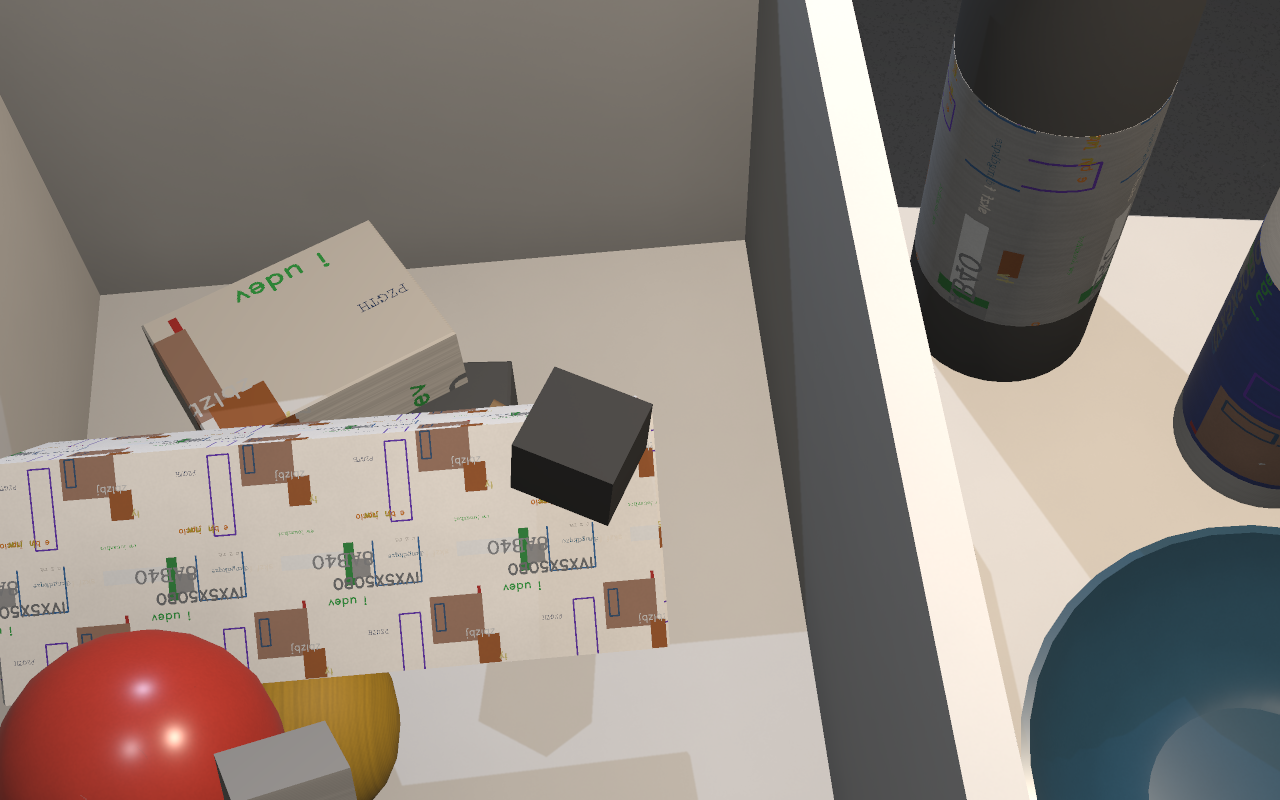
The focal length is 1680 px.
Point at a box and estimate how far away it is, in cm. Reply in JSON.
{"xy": [310, 341], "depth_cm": 59.9}
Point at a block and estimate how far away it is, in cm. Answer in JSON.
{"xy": [580, 445], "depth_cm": 46.4}
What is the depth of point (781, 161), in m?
0.58
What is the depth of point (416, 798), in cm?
59.0
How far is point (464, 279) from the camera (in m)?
0.71
